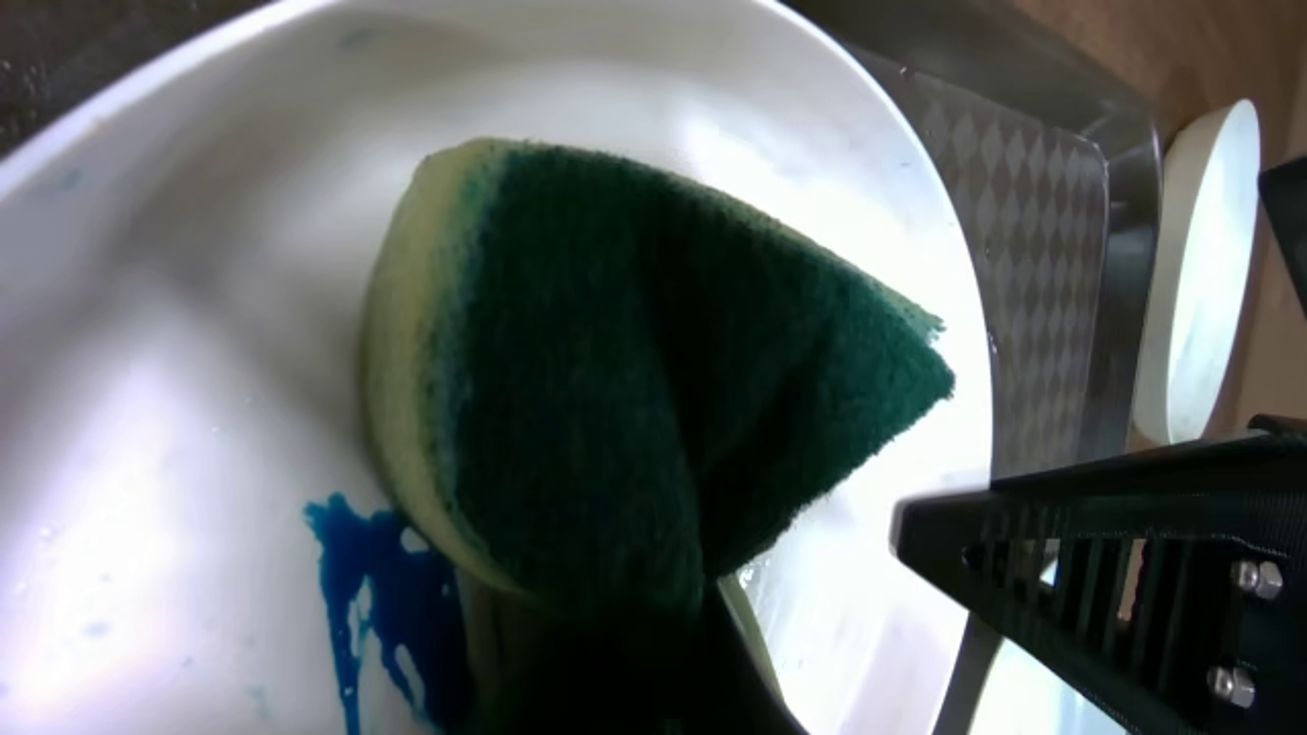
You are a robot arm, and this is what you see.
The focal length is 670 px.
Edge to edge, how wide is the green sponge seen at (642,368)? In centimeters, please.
6.3 centimeters.
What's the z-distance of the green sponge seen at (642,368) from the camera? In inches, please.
3.1 inches.
